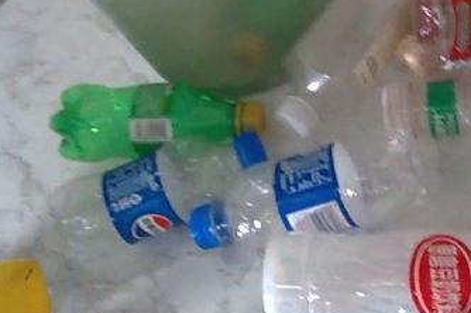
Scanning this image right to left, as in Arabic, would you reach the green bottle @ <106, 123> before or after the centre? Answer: After.
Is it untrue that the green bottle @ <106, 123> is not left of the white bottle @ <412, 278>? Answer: Yes.
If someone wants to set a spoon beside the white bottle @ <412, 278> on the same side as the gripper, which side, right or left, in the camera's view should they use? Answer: Left.
